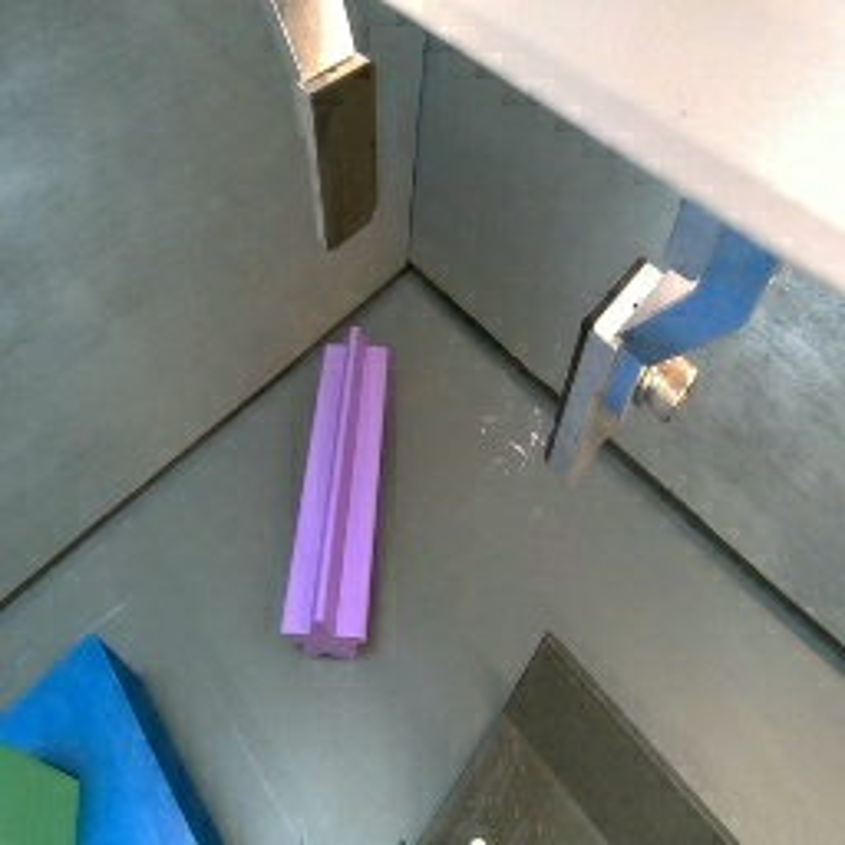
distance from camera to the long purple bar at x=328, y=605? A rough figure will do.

About 25cm.

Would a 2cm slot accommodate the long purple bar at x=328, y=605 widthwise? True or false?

False.

